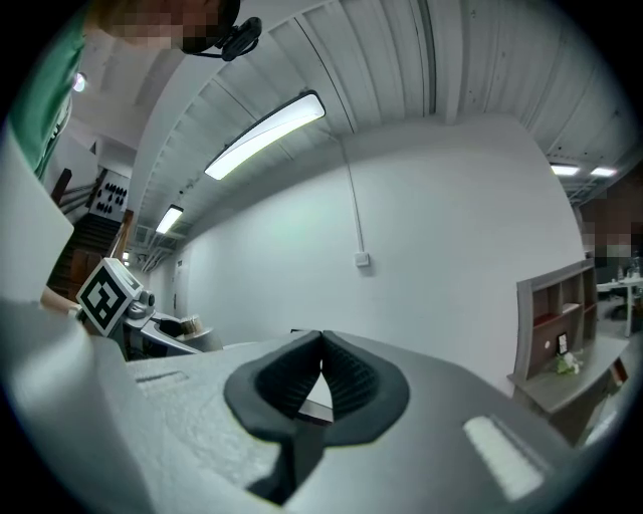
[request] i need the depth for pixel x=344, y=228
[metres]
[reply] That's 1.103m.
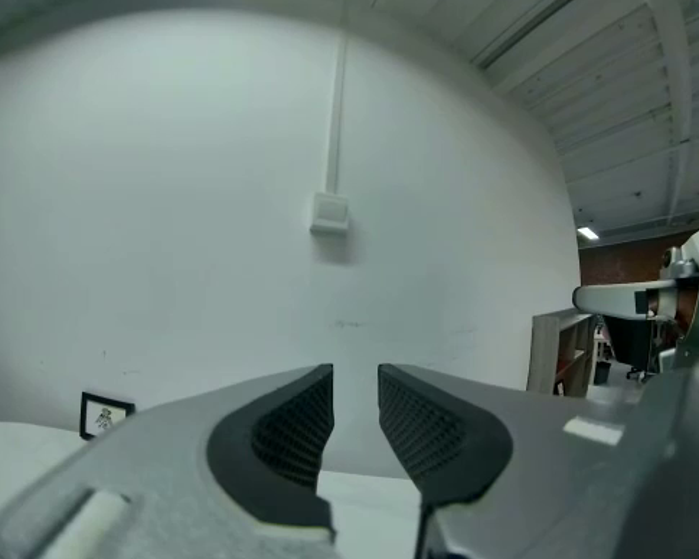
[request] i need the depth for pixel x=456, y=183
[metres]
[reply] That's 0.705m.
